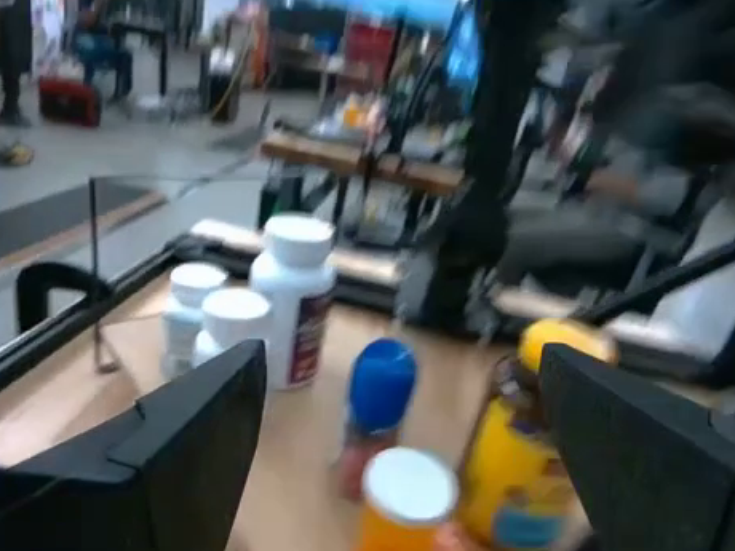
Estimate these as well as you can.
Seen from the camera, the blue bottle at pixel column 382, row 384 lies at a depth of 32 cm.
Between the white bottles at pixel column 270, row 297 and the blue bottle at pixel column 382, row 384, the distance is 12 cm.
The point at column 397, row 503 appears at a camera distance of 26 cm.
